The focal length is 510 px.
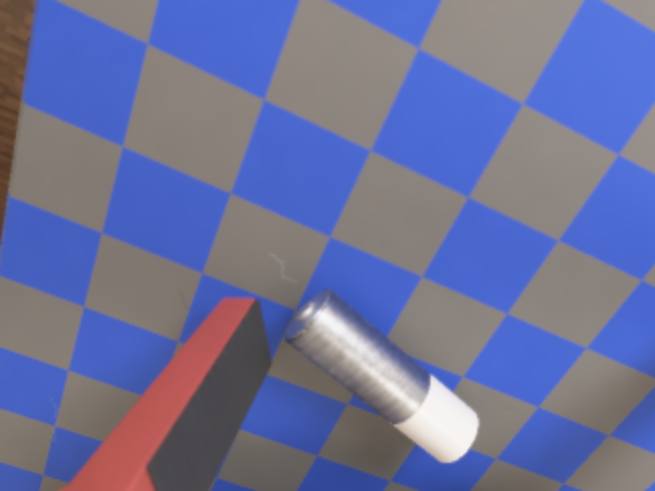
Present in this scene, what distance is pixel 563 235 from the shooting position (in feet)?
0.328

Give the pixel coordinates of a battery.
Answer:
(383, 376)

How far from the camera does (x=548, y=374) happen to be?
11.9cm

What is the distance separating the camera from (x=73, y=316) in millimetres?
141

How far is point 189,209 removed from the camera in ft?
0.387

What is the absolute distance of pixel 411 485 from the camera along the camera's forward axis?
5.88 inches

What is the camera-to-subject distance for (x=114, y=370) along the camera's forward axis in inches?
5.82

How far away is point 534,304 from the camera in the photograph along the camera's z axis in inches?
4.34
